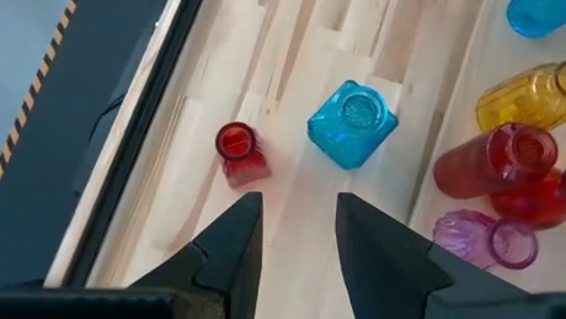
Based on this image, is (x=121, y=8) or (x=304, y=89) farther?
(x=121, y=8)

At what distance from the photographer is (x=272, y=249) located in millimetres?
452

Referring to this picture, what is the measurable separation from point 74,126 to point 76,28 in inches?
14.59

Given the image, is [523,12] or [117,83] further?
[117,83]

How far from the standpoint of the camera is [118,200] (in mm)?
460

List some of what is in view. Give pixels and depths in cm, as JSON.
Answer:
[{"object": "cyan vase", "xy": [352, 126], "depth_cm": 35.7}, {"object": "red vase", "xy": [238, 150], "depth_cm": 36.4}]

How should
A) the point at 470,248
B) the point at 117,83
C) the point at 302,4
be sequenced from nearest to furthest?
the point at 470,248 < the point at 302,4 < the point at 117,83

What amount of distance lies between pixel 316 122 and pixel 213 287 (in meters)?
0.33

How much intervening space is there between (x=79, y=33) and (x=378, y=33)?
50.24 inches

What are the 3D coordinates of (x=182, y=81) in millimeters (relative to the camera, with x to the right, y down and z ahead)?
(-125, -97, 488)

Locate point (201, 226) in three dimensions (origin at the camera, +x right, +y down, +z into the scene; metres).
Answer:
(-0.094, 0.076, 0.456)

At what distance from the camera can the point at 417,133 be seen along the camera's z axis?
1.568ft

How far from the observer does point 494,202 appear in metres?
0.41

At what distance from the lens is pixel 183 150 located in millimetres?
472

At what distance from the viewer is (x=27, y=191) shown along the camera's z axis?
4.242ft

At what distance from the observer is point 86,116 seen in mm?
1338

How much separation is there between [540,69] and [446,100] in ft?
0.46

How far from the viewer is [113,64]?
4.493 feet
